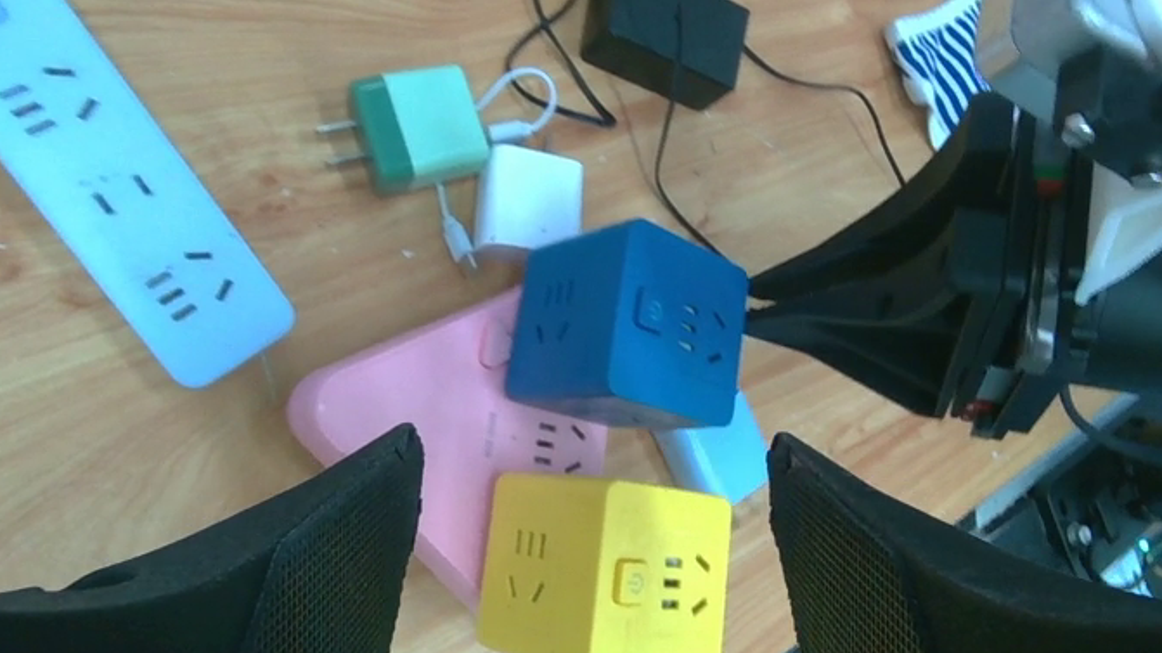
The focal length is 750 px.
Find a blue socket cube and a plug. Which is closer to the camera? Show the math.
Blue socket cube: at (632, 300), depth ≈ 23.6 cm
Plug: at (603, 598), depth ≈ 21.4 cm
Compare the depths: 21.4 < 23.6
Closer: plug
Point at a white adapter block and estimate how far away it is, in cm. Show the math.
Pixel: (532, 182)
Edges: (525, 255), (535, 151)
Size in pixels = √((535 − 525)² + (255 − 151)²) = 104 px
Actual size ≈ 4.3 cm
Distance = focal length × actual size ÷ size in pixels = 750 × 4.3 ÷ 104 = 31.0 cm
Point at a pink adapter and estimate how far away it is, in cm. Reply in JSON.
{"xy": [425, 381], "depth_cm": 25.7}
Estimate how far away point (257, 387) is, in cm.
27.2
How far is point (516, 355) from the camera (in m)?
0.267
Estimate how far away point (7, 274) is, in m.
0.244
